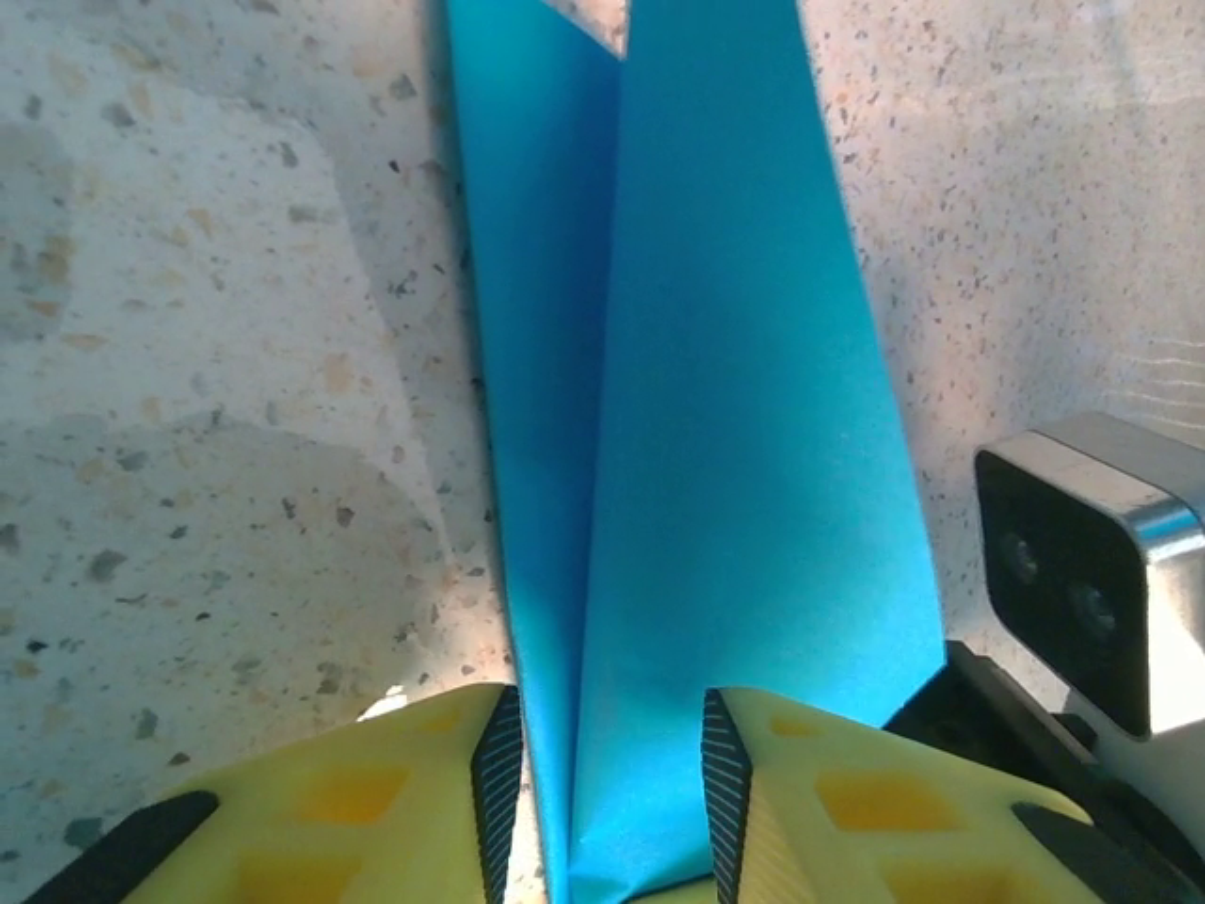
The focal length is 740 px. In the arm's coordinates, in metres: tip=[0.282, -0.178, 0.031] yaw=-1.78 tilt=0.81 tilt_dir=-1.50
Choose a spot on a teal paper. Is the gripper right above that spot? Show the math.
Teal paper: pixel (746, 535)
Spot straight below the gripper: (511, 657)
Gap right in the image ≈ 0.023 m
Gap up in the image ≈ 0.019 m
Image right, in the arm's axes = (cos(yaw), sin(yaw)) = (cos(-1.78), sin(-1.78)) = (-0.208, -0.978)
Image up, in the arm's axes = (-sin(yaw), cos(yaw)) = (0.978, -0.208)
Move = gap right × image right + gap up × image up = 0.023 × (-0.208, -0.978) + 0.019 × (0.978, -0.208) = (0.014, -0.026) m
New position = tip + move = (0.282, -0.178) + (0.014, -0.026) = (0.296, -0.204) m
Length of the move = √(0.014² + (-0.026)²) = 0.030 m
Lined up (within 0.02 m)? 0.030 ≥ 0.02, so no
